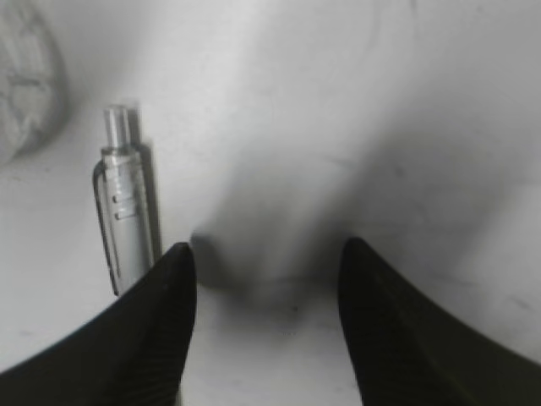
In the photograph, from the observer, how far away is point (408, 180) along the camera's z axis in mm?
105

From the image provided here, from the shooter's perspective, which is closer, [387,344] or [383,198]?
[387,344]

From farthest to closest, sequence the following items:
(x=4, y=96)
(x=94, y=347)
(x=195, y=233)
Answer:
(x=195, y=233) → (x=4, y=96) → (x=94, y=347)

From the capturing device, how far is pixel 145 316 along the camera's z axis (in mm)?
80

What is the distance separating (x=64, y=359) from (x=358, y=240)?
76 millimetres

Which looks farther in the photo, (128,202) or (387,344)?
(128,202)

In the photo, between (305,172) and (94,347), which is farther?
(305,172)

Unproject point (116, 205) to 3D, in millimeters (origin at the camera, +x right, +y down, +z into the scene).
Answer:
(-42, 5, 112)

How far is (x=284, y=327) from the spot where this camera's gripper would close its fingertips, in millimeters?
18

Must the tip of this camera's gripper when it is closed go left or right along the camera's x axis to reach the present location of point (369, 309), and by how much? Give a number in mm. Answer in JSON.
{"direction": "right", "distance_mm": 23}

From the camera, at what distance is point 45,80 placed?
0.354 ft

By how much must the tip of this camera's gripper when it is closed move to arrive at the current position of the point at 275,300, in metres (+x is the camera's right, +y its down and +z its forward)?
(0.002, 0.008, 0.001)

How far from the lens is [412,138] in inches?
4.00

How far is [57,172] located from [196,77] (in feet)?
0.16

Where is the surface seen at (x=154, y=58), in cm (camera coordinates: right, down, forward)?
(-2.9, -3.2, 10.3)

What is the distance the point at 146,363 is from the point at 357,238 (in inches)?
2.41

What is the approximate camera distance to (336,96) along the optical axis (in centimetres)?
10.1

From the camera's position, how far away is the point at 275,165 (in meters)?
0.11

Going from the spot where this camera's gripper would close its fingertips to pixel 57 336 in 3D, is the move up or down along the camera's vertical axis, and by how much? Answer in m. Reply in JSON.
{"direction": "down", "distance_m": 0.024}

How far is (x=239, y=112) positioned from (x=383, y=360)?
0.07 metres

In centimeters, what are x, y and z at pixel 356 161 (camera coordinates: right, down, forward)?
(2.1, -0.7, 10.5)

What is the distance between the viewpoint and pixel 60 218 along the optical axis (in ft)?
0.40

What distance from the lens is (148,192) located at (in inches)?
4.58

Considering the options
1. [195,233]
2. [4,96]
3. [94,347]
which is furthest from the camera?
[195,233]

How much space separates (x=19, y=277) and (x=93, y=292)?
0.081 feet

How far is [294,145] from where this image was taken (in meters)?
0.11

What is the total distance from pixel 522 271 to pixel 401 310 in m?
0.05
